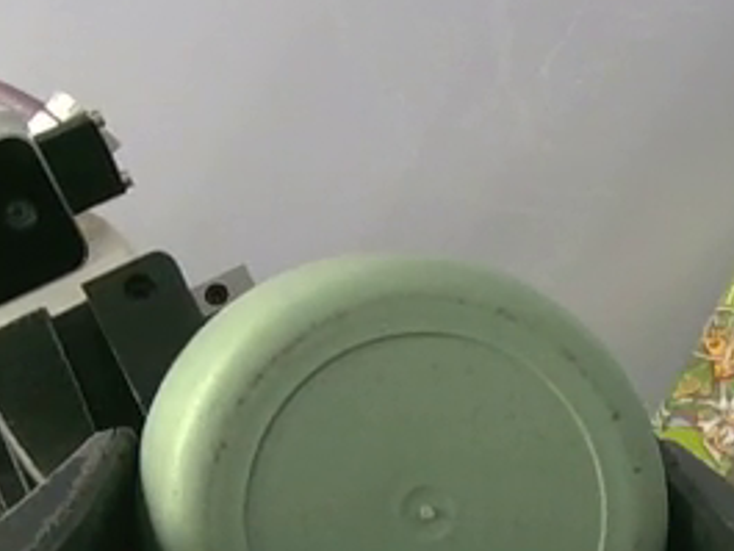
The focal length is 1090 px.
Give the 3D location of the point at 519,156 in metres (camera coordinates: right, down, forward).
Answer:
(0.107, -0.083, 0.757)

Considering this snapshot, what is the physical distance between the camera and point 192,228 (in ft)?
2.526

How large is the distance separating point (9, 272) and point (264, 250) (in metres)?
0.490

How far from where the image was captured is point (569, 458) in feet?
0.369

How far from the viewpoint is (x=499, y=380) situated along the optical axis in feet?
0.371

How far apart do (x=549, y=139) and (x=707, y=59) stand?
0.394 feet

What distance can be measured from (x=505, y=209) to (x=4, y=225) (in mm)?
524

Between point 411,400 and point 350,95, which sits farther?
point 350,95

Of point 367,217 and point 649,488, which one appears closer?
point 649,488

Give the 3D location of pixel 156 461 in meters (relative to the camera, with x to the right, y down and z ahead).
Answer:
(-0.022, 0.020, 0.116)

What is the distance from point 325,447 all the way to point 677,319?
0.724 metres

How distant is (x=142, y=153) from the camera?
0.754 m

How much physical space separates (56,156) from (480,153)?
503 millimetres

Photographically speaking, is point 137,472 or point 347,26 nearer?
point 137,472

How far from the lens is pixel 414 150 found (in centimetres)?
75.5

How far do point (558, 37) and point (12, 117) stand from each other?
20.27 inches

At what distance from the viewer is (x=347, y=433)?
11.2 cm

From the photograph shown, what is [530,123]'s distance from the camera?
0.750m

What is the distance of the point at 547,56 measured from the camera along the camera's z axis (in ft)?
2.416

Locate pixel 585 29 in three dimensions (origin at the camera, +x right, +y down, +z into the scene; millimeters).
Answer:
(148, -166, 732)

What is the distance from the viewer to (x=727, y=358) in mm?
707
